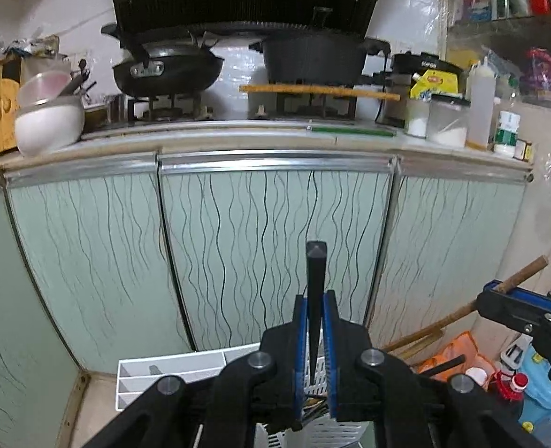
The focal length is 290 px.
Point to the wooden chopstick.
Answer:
[524,272]

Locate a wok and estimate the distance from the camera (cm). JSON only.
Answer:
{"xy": [166, 68], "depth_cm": 57.8}

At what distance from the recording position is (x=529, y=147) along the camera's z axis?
51.9cm

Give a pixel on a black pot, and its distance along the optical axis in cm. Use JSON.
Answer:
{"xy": [316, 59], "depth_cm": 62.7}

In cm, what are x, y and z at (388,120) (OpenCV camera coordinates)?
(36.9, -35.2, 87.0)

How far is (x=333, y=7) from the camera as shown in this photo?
0.75 metres

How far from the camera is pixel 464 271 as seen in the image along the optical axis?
63.9 cm

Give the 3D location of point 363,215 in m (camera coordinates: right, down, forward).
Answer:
(0.176, -0.017, 0.559)

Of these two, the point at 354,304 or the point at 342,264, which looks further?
the point at 354,304

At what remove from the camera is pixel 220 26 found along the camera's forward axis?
0.82m

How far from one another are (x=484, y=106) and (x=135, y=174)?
31.47 inches

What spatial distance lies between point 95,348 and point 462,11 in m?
1.74

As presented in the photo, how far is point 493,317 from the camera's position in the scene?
12.6 centimetres

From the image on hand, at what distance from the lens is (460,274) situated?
64.0cm

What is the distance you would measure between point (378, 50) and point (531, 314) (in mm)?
750

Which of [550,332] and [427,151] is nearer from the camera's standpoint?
[550,332]

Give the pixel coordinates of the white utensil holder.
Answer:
[171, 370]

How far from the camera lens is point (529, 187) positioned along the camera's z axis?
0.55m

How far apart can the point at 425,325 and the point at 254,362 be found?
0.80 metres

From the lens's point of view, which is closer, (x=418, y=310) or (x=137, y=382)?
(x=137, y=382)

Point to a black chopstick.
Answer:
(314, 280)

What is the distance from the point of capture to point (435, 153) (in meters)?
0.51
